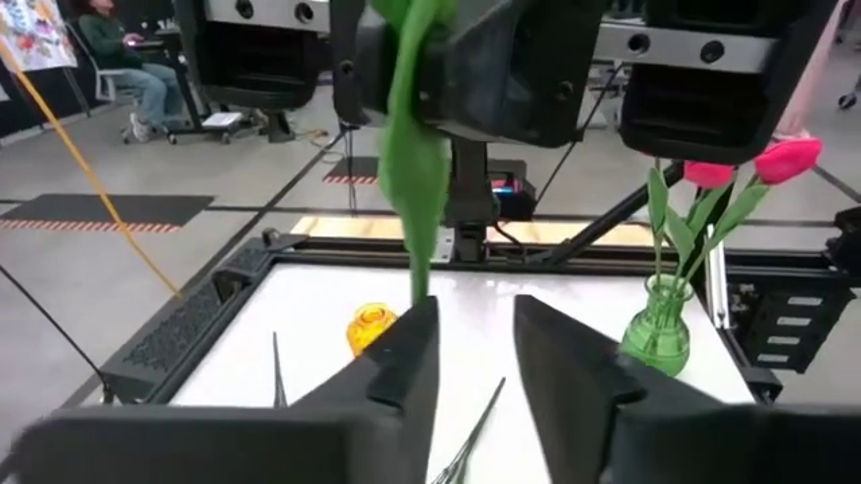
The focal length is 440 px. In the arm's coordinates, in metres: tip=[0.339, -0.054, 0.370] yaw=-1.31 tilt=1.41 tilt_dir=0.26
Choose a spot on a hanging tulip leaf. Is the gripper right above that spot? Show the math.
Hanging tulip leaf: at (409, 160)
Where the gripper would land: (474, 322)
Offset right in the image ~ -0.013 m
Offset up in the image ~ -0.012 m (as if seen from straight overhead; perspective puts the point's pixel above the landing spot)
Image right, in the arm's axes = (cos(yaw), sin(yaw)) = (cos(-1.31), sin(-1.31)) = (0.258, -0.966)
Image up, in the arm's axes = (-sin(yaw), cos(yaw)) = (0.966, 0.258)
Move = offset right * image right + offset up * image up = -0.013 * (0.258, -0.966) + (-0.012) * (0.966, 0.258) = (-0.015, 0.009) m
Target = tip + move = (0.339, -0.054) + (-0.015, 0.009) = (0.324, -0.045) m
Distance to move = sqrt((-0.015)**2 + 0.009**2) = 0.017 m
Lined up (within 0.02 m)? 0.017 < 0.02, so yes
